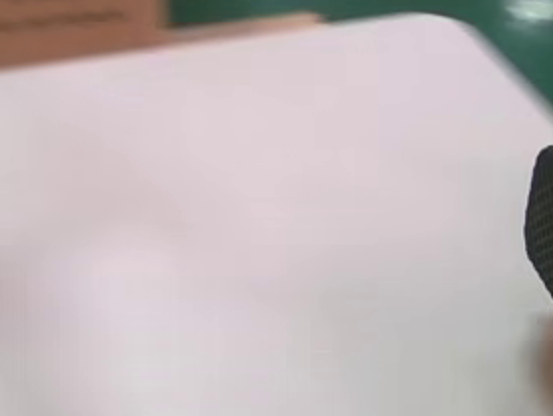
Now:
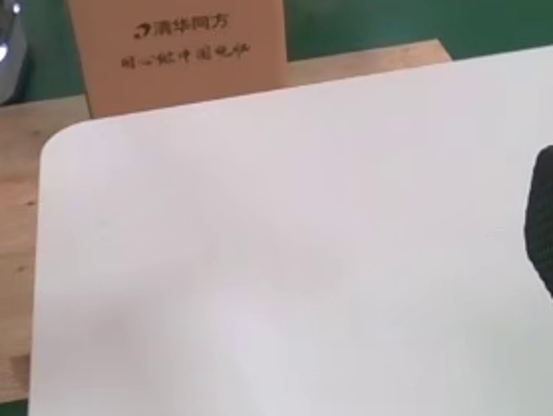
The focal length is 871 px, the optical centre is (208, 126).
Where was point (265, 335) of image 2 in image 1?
[106, 295]
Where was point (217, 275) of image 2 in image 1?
[62, 236]
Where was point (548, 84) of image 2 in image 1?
[402, 53]
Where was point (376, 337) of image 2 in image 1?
[217, 296]
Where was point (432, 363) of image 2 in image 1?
[269, 320]
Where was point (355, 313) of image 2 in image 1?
[197, 273]
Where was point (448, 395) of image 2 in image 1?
[282, 351]
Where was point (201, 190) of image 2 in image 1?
[52, 150]
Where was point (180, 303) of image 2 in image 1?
[21, 264]
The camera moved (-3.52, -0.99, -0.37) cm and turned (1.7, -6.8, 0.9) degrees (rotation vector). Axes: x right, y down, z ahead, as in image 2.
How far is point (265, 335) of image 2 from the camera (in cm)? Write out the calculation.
Match in image 1: (106, 295)
Lens distortion: small
Corrected for the turn = (106, 295) rotated by (-1.7, 6.8, -0.9) degrees = (212, 322)
Disparity in x = 212 - 265 = -53 px
Pixels from centre = 212 - 208 = 4 px
Depth = (focal length · move right - pixels from centre · move ahead) / disparity = (871 · (-3.52) - 4 · (-0.37)) / (-53) = (-3065.92 - (-1.48)) / (-53) = -3064.44 / (-53) = 57.8 cm
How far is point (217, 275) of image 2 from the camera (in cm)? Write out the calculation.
Match in image 1: (62, 236)
Lens distortion: small
Corrected for the turn = (62, 236) rotated by (-1.7, 6.8, -0.9) degrees = (168, 262)
Disparity in x = 168 - 217 = -49 px
Pixels from centre = 168 - 208 = -40 px
Depth = (focal length · move right - pixels from centre · move ahead) / disparity = (871 · (-3.52) - (-40) · (-0.37)) / (-49) = (-3065.92 - 14.8) / (-49) = -3080.72 / (-49) = 62.9 cm
